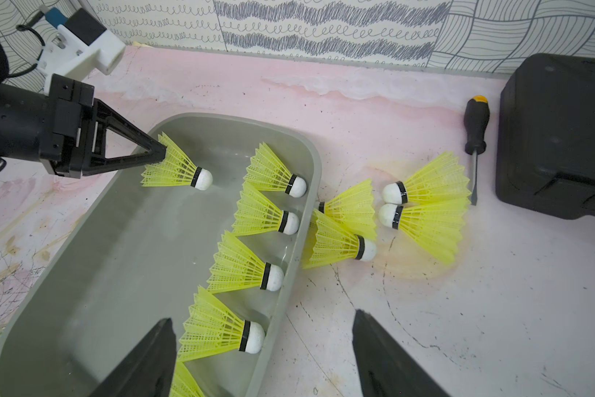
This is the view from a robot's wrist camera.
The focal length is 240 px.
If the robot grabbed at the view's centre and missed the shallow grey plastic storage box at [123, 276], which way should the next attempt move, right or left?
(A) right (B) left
(B) left
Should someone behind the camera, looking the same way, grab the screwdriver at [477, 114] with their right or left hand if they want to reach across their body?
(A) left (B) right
(A) left
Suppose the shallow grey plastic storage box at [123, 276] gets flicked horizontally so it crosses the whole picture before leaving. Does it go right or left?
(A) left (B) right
(B) right
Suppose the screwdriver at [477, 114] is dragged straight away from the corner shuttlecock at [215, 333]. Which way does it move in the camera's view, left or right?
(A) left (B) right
(B) right
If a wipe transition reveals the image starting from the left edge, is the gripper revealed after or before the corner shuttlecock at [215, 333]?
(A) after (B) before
(A) after
